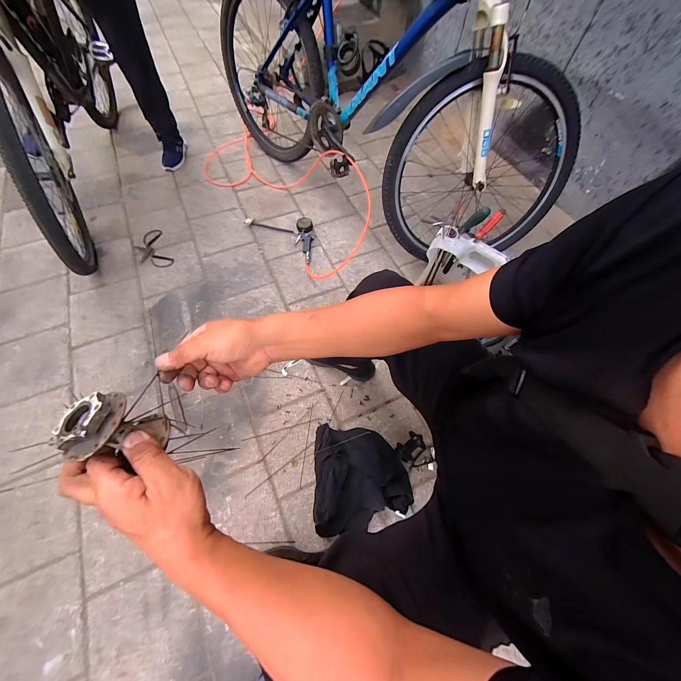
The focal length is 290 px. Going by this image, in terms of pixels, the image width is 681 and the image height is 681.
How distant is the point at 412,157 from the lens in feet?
3.22

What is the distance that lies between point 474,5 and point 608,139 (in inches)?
42.01

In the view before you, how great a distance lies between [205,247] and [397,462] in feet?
3.68

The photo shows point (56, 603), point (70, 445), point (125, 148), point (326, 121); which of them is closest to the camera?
point (70, 445)

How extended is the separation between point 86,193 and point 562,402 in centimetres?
186.0

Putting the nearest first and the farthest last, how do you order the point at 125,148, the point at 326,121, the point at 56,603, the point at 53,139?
the point at 56,603 → the point at 53,139 → the point at 326,121 → the point at 125,148

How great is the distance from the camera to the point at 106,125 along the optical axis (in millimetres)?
1501

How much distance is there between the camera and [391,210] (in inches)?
42.41

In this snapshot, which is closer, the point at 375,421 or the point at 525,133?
the point at 375,421

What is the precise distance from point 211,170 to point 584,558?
69.57 inches

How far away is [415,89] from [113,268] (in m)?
1.25

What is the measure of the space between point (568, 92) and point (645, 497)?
1.19 m

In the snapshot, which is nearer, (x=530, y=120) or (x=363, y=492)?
(x=363, y=492)

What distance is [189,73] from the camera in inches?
71.10

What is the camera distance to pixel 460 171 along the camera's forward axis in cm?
105.5

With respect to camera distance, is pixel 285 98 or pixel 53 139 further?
pixel 285 98

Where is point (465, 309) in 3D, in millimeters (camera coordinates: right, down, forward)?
(152, -38, 355)

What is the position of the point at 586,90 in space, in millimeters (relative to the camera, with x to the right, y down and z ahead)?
(967, -981, 1147)

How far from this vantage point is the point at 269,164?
152.7cm

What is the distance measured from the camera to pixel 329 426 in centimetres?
92.8

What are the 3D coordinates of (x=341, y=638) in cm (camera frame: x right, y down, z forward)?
(0.1, 25.6, 25.1)

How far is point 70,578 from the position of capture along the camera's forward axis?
0.72 metres

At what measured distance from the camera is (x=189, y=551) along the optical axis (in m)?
0.26
